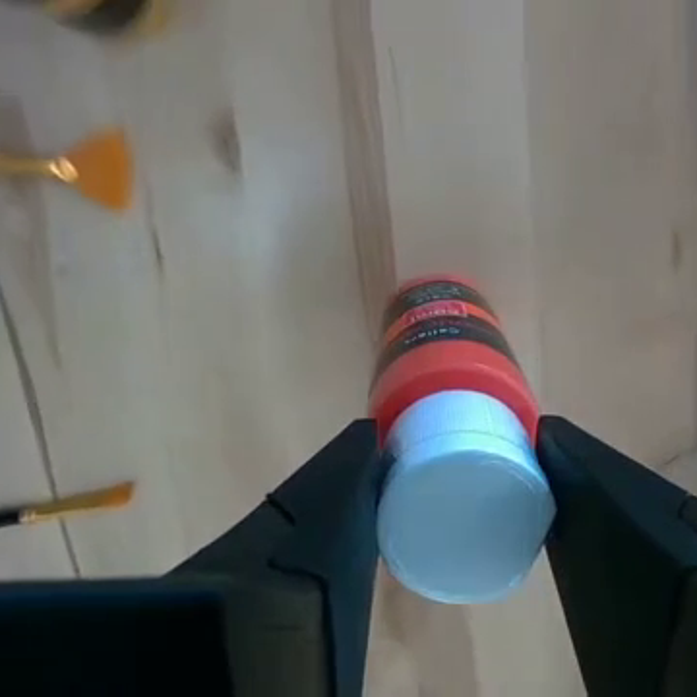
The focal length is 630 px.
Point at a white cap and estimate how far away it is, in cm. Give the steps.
Pixel: (467, 506)
Opposite edges: (456, 603), (480, 393)
Size in pixels = √((480 - 456)² + (603 - 393)²) = 211 px
Real size ≈ 3.2 cm
Distance = focal length · real size / size in pixels = 630 · 3.2 / 211 = 9.6 cm
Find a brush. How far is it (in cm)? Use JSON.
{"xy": [101, 500], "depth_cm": 22.3}
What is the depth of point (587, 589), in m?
0.086
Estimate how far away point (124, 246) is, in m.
0.201
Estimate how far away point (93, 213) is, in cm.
19.9
